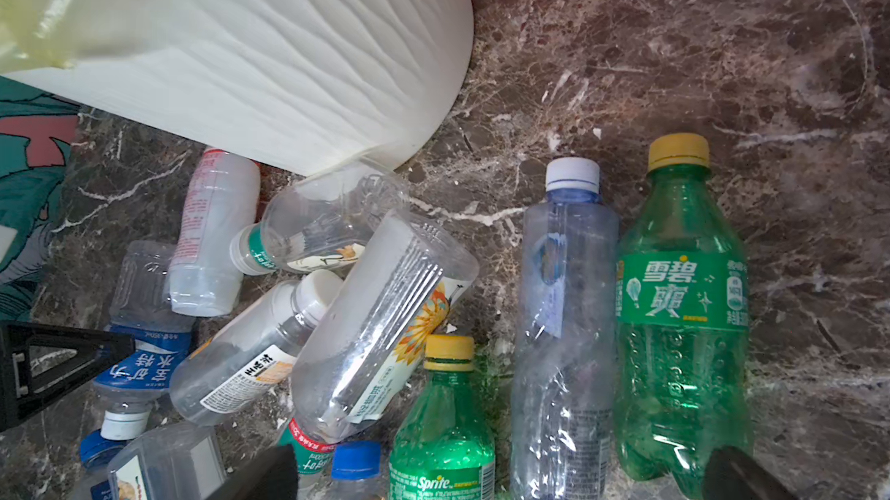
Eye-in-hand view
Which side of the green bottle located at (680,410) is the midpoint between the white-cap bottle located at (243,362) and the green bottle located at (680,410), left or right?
Left.
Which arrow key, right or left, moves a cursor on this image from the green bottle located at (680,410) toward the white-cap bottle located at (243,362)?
Left.
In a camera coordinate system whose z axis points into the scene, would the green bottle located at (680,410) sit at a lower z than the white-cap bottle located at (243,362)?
Yes.
